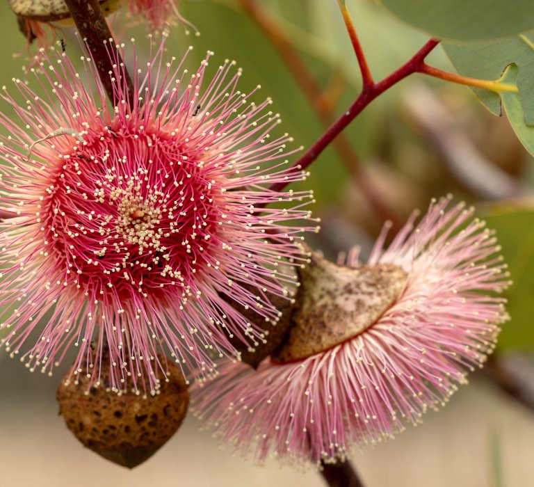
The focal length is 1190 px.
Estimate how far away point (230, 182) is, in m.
0.215
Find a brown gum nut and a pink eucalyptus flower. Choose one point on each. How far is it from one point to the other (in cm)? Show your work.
Brown gum nut: pixel (338, 304), depth ≈ 22.9 cm
Pink eucalyptus flower: pixel (374, 355), depth ≈ 22.5 cm
Gap in the image plane ≈ 1.1 cm
Depth gap = 22.9 − 22.5 = 0.4 cm
Distance = √(gap in the image plane² + depth gap²) = √(1.1² + 0.4²) = 1.2 cm
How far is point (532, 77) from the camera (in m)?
0.213
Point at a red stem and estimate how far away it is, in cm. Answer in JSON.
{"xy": [359, 108], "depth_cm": 20.9}
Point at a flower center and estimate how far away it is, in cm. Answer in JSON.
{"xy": [131, 217], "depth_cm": 20.9}
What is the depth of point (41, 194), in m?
0.216
